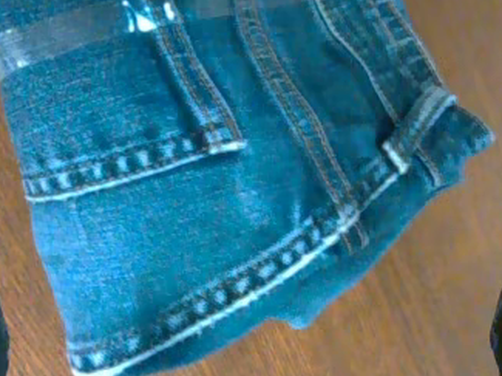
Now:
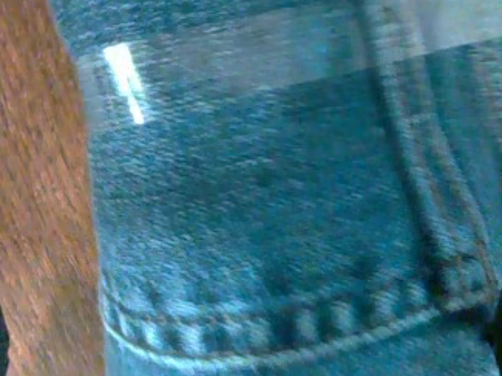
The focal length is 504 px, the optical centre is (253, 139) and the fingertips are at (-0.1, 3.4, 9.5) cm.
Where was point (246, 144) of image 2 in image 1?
[74, 72]
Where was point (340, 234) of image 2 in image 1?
[133, 113]
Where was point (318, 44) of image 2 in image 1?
[110, 20]
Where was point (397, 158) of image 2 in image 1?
[166, 75]
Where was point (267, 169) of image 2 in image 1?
[87, 83]
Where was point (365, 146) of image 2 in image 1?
[143, 69]
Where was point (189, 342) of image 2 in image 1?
[62, 183]
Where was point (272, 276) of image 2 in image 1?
[100, 139]
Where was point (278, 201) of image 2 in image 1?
[96, 99]
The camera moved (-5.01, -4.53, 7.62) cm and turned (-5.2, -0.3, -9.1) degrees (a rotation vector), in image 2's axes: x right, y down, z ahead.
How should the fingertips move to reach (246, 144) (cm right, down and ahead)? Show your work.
In image 1: (74, 72)
Lens distortion: small
With the camera's turn undone = (74, 72) rotated by (5.2, 0.3, 9.1) degrees = (90, -3)
Parallax in x = 90 - 246 = -156 px
Pixels from centre = 90 - 253 = -163 px
Depth = (focal length × move right - pixels from centre × move ahead) / parallax = (504 × (-5.01) - (-163) × 7.62) / (-156) = (-2525.04 - (-1242.06)) / (-156) = -1282.98 / (-156) = 8.2 cm
Right of the camera = (x - centre x) × depth / focal length = (246 - 253) × 8.2 / 504 = -0.1 cm
Down from the camera = (y - centre y) × depth / focal length = (144 - 139) × 8.2 / 504 = 0.1 cm
Offset = (right, down, depth) - fingertips = (-0.1, 0.1, 8.2) - (-0.1, 3.4, 9.5) = (0.0, -3.3, -1.3) cm
Between the fingers? no
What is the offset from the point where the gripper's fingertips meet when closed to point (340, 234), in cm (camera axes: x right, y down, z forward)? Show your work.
In image 1: (133, 113)
Lens distortion: small
With the camera's turn undone = (133, 113) rotated by (5.2, 0.3, 9.1) degrees = (144, 48)
Parallax in x = 144 - 340 = -196 px
Pixels from centre = 144 - 253 = -109 px
Depth = (focal length × move right - pixels from centre × move ahead) / parallax = (504 × (-5.01) - (-109) × 7.62) / (-196) = (-2525.04 - (-830.58)) / (-196) = -1694.46 / (-196) = 8.6 cm
Right of the camera = (x - centre x) × depth / focal length = (340 - 253) × 8.6 / 504 = 1.5 cm
Down from the camera = (y - centre y) × depth / focal length = (234 - 139) × 8.6 / 504 = 1.6 cm
Offset = (right, down, depth) - fingertips = (1.5, 1.6, 8.6) - (-0.1, 3.4, 9.5) = (1.6, -1.8, -0.9) cm
Between the fingers? no
